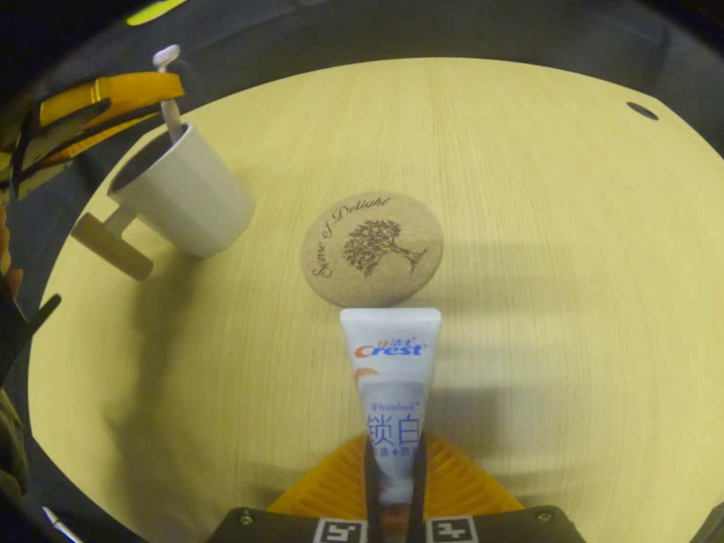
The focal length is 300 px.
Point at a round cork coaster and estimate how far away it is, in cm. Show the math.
Location: (375, 238)
Opposite edges: (301, 251), (442, 247)
Size in pixels = sqrt((442 - 301)**2 + (251 - 247)**2) = 141 px
True size ~ 7.8 cm
Depth = focal length * true size / size in pixels = 300 * 7.8 / 141 = 16.6 cm
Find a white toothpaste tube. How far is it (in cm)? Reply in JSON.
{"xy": [391, 333], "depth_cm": 12.8}
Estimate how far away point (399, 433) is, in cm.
12.1
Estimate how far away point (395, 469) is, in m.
0.12
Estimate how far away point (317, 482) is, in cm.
9.7
